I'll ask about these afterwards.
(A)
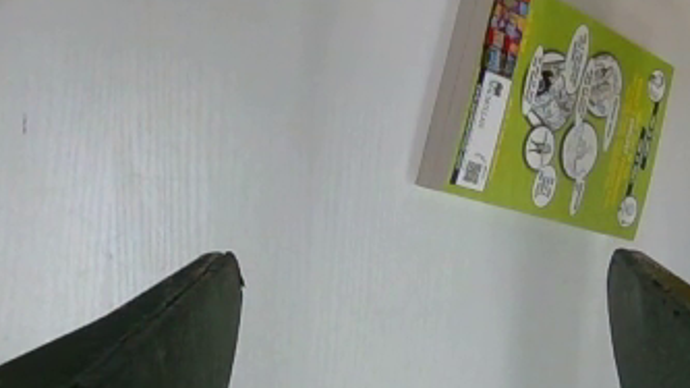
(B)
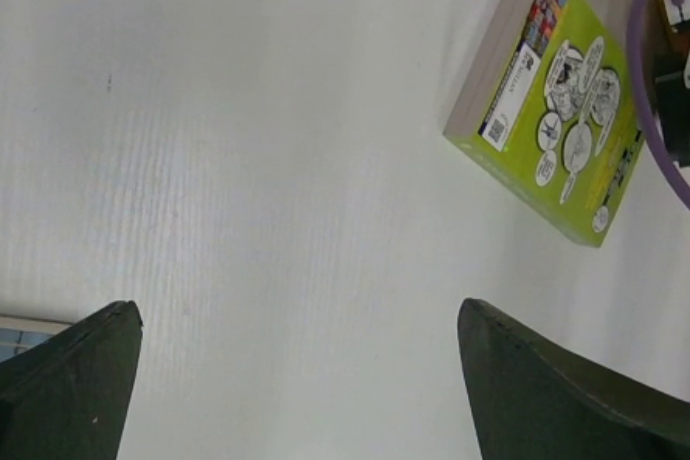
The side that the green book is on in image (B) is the right.
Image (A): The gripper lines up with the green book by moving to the right.
